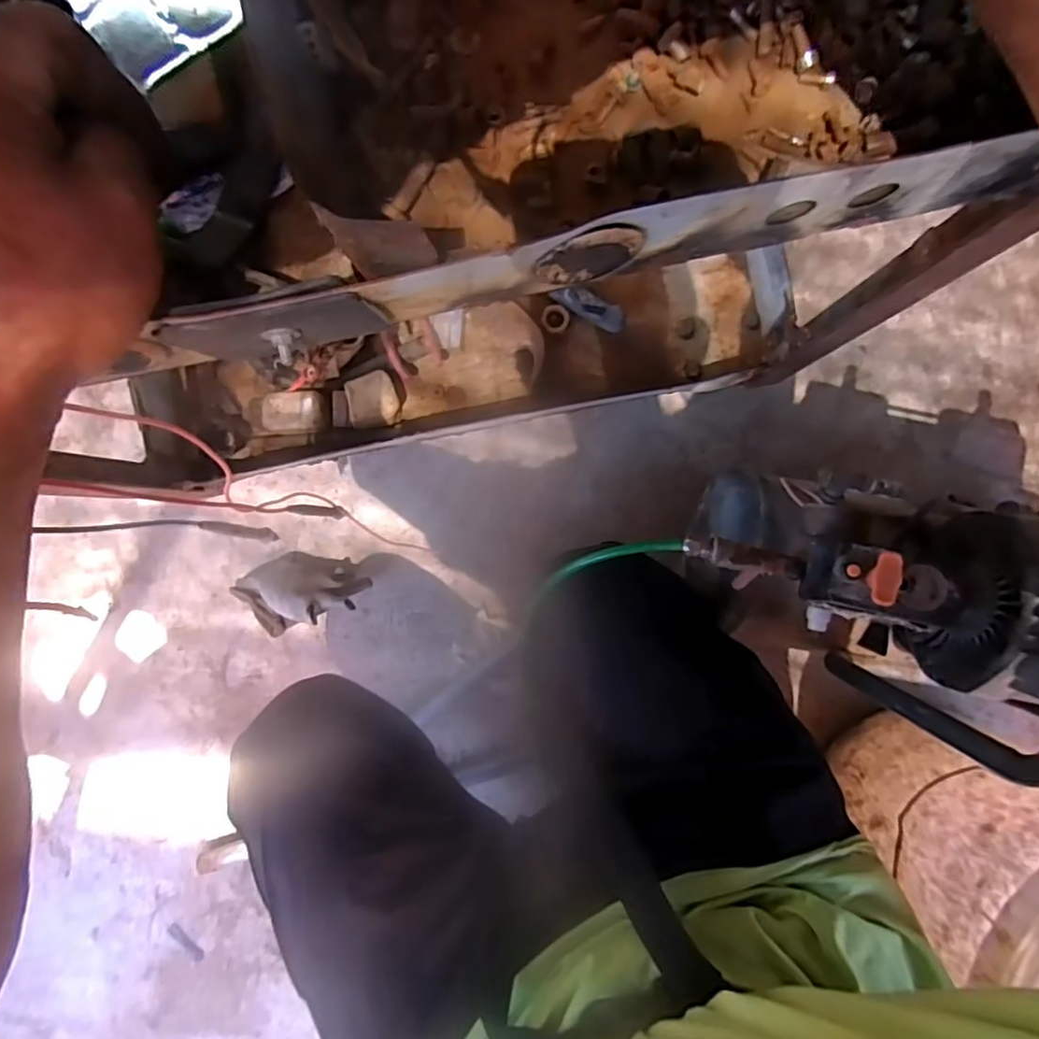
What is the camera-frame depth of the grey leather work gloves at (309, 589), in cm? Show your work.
Edges: (249, 610), (357, 566)
Physical size parallel to the image plane: about 14.0 cm
Size in pixels = sqrt((357 - 249)^2 + (610 - 566)^2) = 117 px
Focal length: about 590 px
Distance from the camera = focal length * physical size / size in pixels = 590 * 14.0 / 117 = 70.6 cm
